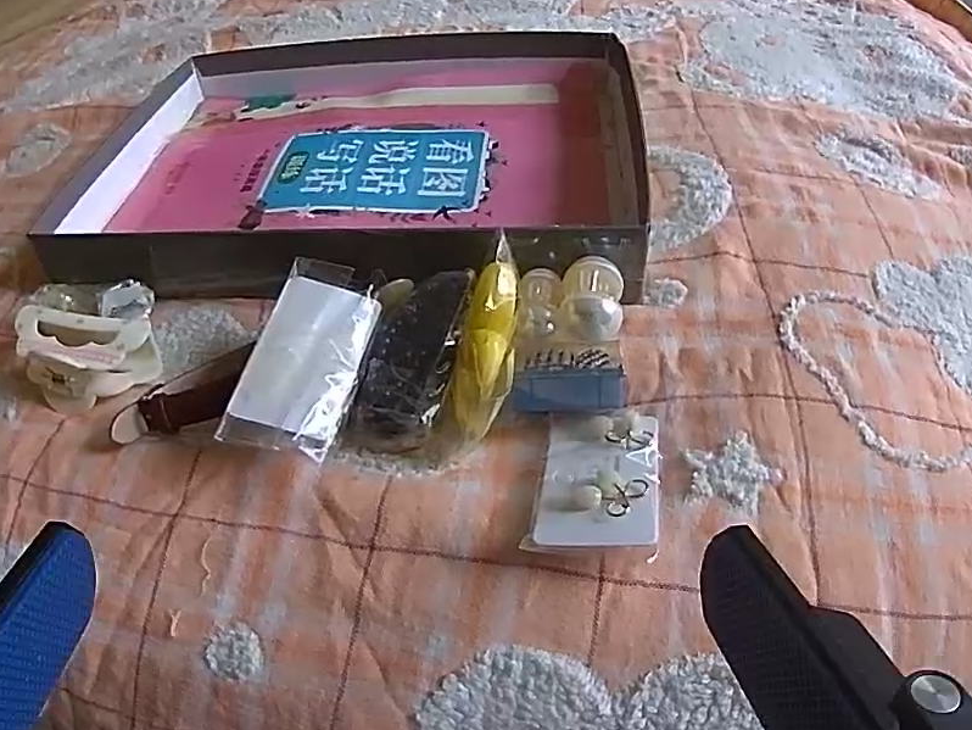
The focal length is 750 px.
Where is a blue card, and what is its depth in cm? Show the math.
Pixel: (328, 171)
Endpoints: (272, 168), (484, 172)
Span in the image = √((484 - 272)² + (172 - 168)²) = 212 px
Real span ≈ 12.3 cm
Depth = focal length · real span / span in the image = 750 · 12.3 / 212 = 43.5 cm
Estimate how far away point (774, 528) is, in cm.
22.4
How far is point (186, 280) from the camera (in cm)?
34.9
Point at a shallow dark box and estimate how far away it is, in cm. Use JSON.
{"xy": [77, 248], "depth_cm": 34.7}
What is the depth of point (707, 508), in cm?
23.5
